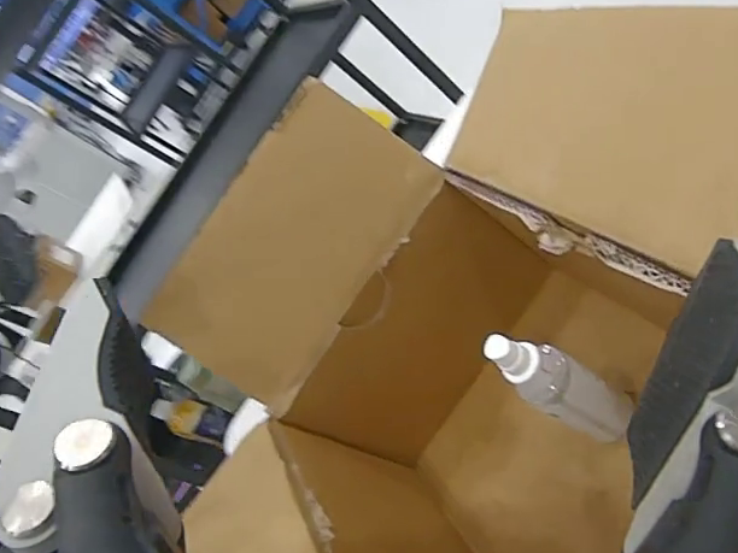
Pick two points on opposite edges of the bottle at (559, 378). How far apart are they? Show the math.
Physical size ≈ 3.5 cm
Opposite edges: (543, 409), (571, 358)
Size in pixels = sqrt((571 - 543)^2 + (409 - 358)^2) = 58 px
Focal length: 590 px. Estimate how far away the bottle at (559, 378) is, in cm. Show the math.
Distance = focal length * physical size / size in pixels = 590 * 3.5 / 58 = 35.6 cm
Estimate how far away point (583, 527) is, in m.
0.39
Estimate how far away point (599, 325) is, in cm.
45.1
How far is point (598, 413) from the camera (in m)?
0.37
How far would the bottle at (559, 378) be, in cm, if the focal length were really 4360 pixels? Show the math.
Distance = focal length * physical size / size in pixels = 4360 * 3.5 / 58 = 263.1 cm
